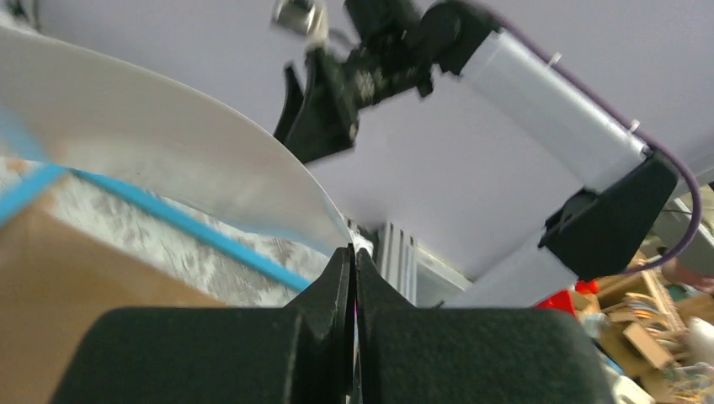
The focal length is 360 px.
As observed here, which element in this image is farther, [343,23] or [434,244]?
[434,244]

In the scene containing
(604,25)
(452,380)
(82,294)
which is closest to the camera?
(452,380)

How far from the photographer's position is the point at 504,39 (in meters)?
0.34

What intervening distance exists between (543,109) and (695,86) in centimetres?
40.9

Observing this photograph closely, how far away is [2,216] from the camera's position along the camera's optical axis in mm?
386

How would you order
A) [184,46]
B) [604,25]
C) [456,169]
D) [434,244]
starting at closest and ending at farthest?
[604,25], [184,46], [456,169], [434,244]

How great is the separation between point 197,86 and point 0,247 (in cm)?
37.8

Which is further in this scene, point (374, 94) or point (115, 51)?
point (115, 51)

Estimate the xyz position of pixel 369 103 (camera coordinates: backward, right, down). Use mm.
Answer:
(-396, 11, -112)

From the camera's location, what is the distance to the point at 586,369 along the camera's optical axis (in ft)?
0.10

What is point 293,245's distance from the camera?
618mm

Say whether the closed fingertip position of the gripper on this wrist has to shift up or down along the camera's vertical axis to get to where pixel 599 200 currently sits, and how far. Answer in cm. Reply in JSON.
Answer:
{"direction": "up", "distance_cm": 2.3}

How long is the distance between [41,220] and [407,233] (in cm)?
63.5

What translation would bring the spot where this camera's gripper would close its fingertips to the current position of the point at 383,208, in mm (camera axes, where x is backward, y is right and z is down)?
(-636, 56, -14)

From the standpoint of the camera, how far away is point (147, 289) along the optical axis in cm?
43.8

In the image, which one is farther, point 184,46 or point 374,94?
point 184,46

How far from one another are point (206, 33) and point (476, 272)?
765 mm

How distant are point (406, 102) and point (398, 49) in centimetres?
22.4

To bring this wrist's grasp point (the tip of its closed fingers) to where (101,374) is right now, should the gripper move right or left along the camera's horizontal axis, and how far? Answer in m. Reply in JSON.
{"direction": "left", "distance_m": 0.020}

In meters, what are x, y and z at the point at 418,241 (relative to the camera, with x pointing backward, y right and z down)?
(-0.844, 0.140, 0.082)

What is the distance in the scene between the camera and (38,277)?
0.38m

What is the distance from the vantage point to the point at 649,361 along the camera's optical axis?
2591 mm

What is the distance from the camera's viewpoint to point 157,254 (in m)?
0.47

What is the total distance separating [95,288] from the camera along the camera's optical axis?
0.41 meters

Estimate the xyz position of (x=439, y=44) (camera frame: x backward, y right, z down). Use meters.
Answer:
(-0.352, 0.078, -0.158)

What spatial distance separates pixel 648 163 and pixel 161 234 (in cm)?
55.1

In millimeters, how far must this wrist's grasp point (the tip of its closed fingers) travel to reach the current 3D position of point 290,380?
116
